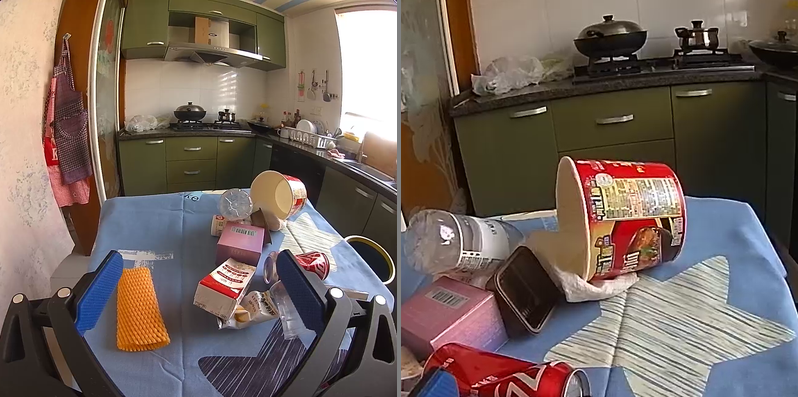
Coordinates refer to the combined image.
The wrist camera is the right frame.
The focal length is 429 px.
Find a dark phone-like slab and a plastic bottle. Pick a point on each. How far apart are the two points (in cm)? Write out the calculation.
Dark phone-like slab: at (527, 290), depth ≈ 39.4 cm
Plastic bottle: at (461, 239), depth ≈ 35.6 cm
Difference in the image plane ≈ 7.1 cm
Depth difference = 39.4 - 35.6 = 3.8 cm
Straight-line distance = √(difference in the image plane² + depth difference²) = √(7.1² + 3.8²) = 8.1 cm
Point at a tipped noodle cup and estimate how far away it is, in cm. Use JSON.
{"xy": [631, 218], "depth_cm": 39.1}
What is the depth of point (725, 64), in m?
1.701
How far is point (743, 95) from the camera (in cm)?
163.4
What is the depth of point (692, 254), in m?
0.453
